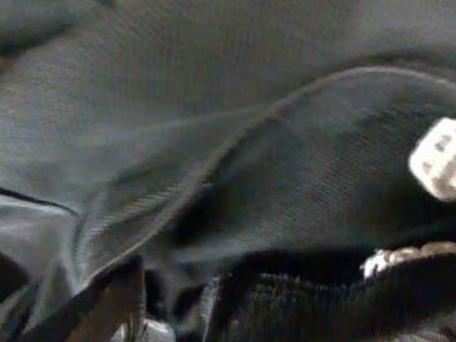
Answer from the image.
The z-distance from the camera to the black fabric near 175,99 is 3 inches.
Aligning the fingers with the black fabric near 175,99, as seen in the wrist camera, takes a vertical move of 2 inches up.
